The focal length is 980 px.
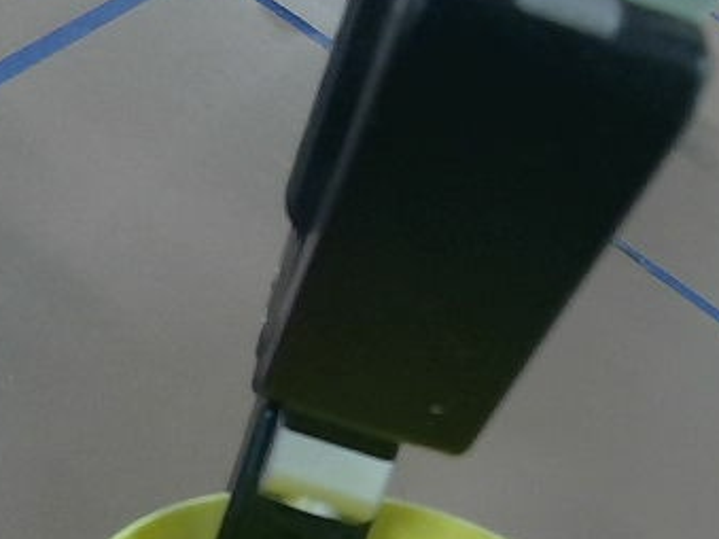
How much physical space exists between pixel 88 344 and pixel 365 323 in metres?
0.239

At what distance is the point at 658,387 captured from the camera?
0.481 m

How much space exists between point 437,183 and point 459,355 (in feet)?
0.081

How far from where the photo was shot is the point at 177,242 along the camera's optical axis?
0.393m

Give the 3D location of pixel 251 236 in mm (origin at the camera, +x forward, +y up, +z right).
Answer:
(416, 14, -46)

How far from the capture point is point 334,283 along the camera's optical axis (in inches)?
4.61

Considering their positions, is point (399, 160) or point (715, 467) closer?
point (399, 160)

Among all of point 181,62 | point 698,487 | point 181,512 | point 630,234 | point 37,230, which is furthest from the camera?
point 630,234

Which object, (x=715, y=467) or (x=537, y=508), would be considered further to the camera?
(x=715, y=467)

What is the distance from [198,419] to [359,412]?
0.221 m

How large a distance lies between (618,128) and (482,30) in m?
0.017

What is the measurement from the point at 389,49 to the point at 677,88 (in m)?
0.028

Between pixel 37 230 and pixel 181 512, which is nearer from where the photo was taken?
pixel 181 512

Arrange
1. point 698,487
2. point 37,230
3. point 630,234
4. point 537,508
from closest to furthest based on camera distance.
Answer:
point 37,230 < point 537,508 < point 698,487 < point 630,234

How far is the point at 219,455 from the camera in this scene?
335mm

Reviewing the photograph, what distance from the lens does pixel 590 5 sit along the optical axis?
0.100m

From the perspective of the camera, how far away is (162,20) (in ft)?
1.613

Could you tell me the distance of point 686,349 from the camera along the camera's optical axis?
514mm

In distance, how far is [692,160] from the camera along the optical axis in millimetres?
663

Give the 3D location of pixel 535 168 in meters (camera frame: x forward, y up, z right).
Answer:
(0.106, 0.010, 0.018)

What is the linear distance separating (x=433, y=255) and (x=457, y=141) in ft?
0.048

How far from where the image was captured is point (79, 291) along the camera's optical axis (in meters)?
0.352

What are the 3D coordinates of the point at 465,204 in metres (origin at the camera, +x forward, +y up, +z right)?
(0.109, 0.007, 0.011)
